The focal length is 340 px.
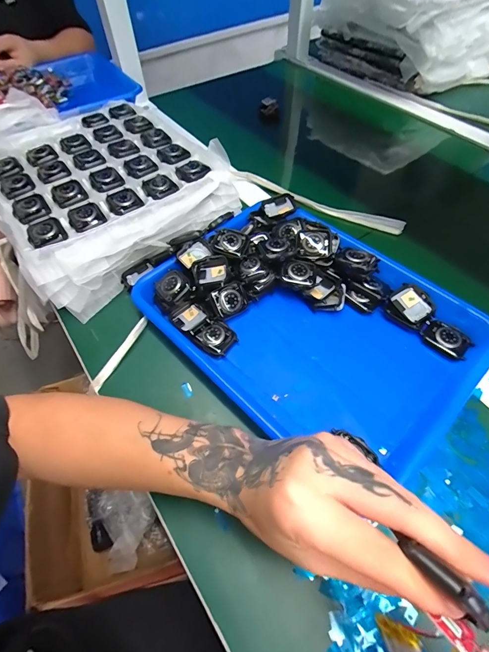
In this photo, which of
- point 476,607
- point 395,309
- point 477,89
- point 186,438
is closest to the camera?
point 476,607

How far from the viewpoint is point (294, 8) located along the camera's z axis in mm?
725

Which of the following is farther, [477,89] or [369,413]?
[477,89]

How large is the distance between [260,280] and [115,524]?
79.5 cm

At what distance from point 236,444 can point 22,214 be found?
0.379 metres

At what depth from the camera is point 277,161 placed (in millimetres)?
996

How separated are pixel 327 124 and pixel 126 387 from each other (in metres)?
0.850

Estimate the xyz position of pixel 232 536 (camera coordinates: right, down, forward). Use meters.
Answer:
(-0.010, 0.172, 0.277)

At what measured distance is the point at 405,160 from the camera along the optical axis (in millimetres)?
815

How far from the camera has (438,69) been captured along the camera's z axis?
0.641 m

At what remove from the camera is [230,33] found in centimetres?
123.5

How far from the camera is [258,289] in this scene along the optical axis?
15.40 inches

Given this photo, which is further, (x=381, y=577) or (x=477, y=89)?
(x=477, y=89)

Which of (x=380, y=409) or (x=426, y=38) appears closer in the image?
(x=380, y=409)

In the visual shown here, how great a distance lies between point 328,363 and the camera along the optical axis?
1.190ft

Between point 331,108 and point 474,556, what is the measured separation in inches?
37.82

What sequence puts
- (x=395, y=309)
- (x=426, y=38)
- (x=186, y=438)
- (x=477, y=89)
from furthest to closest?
(x=477, y=89)
(x=426, y=38)
(x=395, y=309)
(x=186, y=438)

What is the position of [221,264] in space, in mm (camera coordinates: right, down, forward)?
(-26, -72, 393)

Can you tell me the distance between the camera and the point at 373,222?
476 mm

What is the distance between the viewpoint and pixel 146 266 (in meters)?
0.435

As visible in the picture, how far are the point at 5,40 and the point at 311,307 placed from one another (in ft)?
2.844

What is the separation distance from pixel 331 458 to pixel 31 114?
0.650 metres

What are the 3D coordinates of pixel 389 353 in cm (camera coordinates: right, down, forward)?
(15.5, 2.9, 36.0)
